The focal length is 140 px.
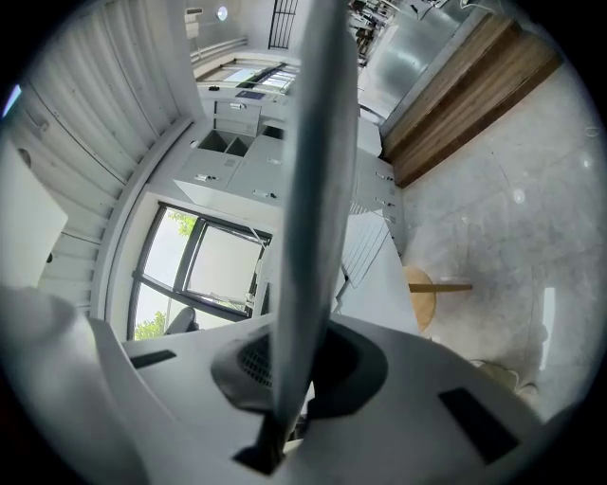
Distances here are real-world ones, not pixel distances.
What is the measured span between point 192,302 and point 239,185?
1.253 metres

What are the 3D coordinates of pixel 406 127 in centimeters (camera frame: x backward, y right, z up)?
(-94.9, 97.3, 106.5)

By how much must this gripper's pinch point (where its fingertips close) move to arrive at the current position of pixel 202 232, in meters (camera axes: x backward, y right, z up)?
(-1.330, -1.136, 0.146)

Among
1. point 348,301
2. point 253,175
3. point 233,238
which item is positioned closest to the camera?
point 348,301

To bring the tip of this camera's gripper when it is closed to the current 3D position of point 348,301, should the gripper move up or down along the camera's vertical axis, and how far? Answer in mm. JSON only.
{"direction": "down", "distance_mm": 124}

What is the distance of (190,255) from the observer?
4.294 ft

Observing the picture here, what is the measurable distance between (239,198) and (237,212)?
0.930 ft

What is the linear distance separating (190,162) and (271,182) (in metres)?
0.664

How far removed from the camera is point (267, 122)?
957mm

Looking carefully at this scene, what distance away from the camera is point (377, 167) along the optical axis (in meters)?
1.226

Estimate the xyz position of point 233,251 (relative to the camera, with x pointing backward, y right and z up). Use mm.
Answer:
(-1616, -827, -130)

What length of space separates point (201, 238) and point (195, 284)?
1.737 ft

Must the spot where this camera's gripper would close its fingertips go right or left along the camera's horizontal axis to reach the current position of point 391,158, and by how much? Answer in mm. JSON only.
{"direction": "right", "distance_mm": 951}

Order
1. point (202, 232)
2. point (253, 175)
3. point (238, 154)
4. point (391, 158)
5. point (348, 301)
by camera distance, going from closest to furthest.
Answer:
point (348, 301) → point (253, 175) → point (238, 154) → point (391, 158) → point (202, 232)

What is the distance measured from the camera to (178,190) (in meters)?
1.145

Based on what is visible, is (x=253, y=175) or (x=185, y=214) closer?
(x=253, y=175)

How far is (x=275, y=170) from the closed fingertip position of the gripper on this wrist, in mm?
1030

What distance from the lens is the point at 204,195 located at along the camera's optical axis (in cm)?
94.1

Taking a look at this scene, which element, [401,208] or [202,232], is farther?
[202,232]

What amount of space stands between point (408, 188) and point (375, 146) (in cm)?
54.1

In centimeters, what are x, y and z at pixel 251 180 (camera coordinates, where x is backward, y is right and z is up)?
(-89.7, -34.5, 40.9)

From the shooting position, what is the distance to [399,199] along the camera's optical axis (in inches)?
46.90

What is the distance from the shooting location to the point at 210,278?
1.429 meters

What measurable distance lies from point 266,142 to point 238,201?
1.805 ft

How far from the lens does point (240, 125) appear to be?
91.7cm

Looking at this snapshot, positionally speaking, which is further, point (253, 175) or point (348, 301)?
point (253, 175)

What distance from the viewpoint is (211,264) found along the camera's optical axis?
57.35 inches
